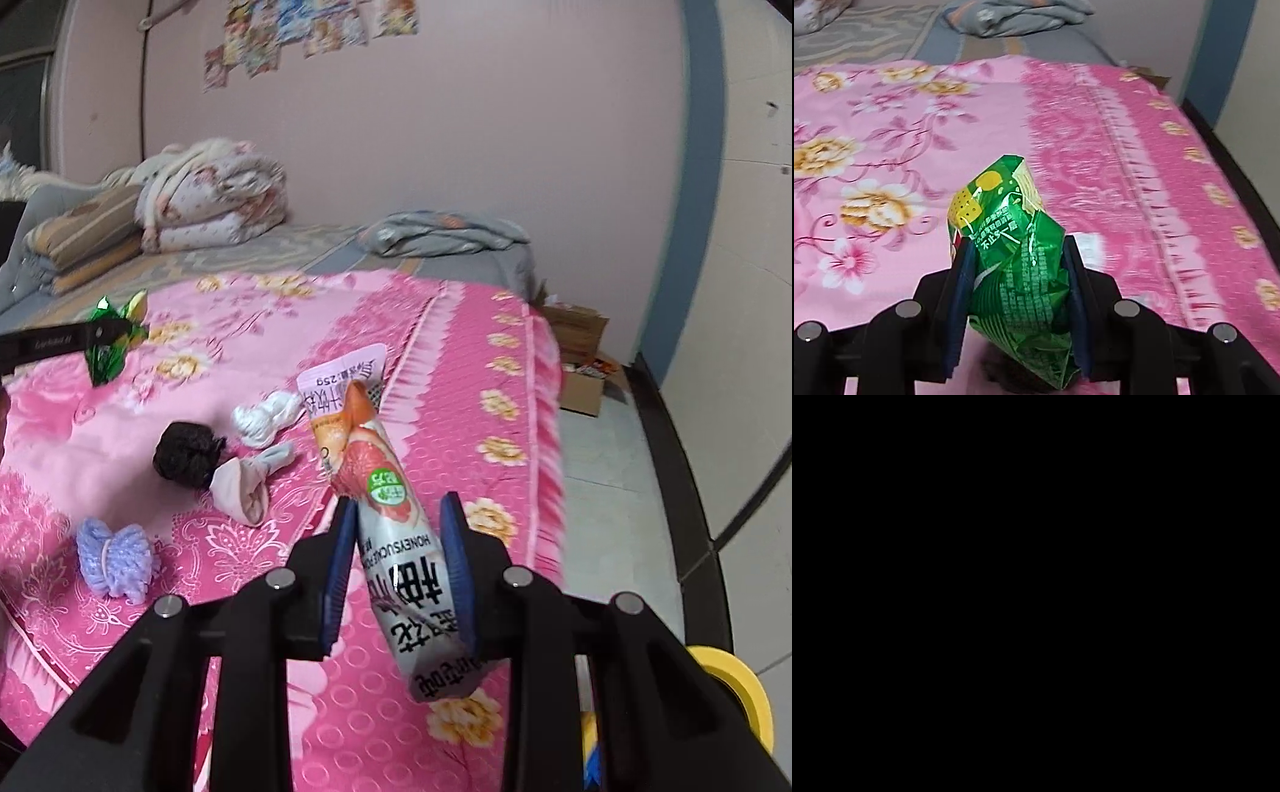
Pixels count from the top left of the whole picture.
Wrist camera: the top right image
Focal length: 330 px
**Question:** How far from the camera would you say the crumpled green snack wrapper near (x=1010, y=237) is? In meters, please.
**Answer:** Roughly 0.112 metres

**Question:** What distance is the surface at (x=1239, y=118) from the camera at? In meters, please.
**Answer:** Roughly 1.225 metres

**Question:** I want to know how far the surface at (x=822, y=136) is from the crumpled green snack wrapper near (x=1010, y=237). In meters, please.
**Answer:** Roughly 0.441 metres

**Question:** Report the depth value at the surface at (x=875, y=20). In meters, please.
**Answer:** Roughly 1.103 metres

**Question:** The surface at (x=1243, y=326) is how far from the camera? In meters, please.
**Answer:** Roughly 0.277 metres

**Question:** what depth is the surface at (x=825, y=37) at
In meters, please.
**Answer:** Roughly 0.921 metres

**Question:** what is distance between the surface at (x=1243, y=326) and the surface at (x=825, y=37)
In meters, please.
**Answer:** Roughly 1.367 metres

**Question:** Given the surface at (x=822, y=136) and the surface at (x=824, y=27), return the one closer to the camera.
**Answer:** The surface at (x=822, y=136)

